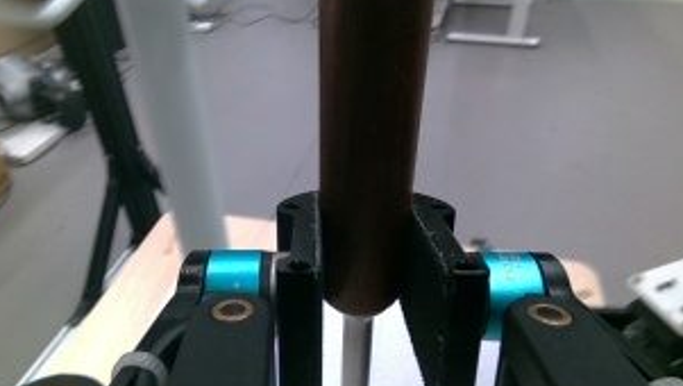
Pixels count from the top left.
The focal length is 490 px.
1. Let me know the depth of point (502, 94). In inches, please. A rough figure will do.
93 inches
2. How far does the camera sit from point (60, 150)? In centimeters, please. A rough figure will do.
203 centimeters
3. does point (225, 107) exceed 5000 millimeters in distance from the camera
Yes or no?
no
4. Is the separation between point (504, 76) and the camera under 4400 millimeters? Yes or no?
yes
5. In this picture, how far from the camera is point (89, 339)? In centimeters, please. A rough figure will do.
54 centimeters
